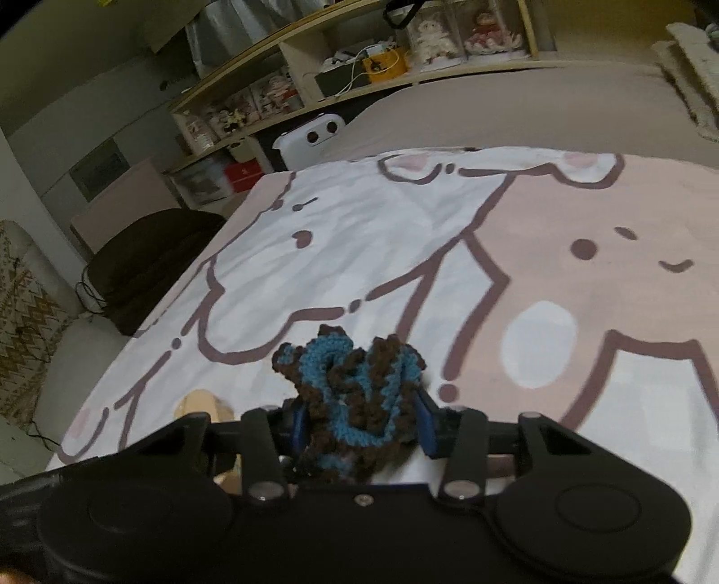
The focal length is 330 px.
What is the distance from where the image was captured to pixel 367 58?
79.1 cm

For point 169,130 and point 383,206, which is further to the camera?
point 169,130

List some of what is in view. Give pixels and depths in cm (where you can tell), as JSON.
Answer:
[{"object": "wooden block", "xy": [202, 404]}, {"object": "bedspread", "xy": [360, 252], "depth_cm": 30.7}]

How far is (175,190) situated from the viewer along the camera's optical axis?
1.488 metres

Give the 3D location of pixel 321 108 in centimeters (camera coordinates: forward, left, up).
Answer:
(93.0, 14.8, 65.5)

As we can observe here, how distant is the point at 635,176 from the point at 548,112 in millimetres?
265

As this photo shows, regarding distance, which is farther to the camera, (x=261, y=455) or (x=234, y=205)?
(x=234, y=205)

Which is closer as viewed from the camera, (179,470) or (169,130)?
(179,470)

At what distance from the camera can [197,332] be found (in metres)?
0.302

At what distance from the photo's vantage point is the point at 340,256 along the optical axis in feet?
1.025

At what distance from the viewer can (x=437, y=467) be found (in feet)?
0.519

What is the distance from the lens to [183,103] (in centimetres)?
104.9

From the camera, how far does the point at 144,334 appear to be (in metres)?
0.331

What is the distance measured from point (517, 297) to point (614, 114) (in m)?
0.471

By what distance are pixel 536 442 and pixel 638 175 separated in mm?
333

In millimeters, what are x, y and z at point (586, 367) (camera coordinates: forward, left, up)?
(163, -127, -32)

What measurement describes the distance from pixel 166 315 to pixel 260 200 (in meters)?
0.220

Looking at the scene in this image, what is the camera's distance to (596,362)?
0.162 m
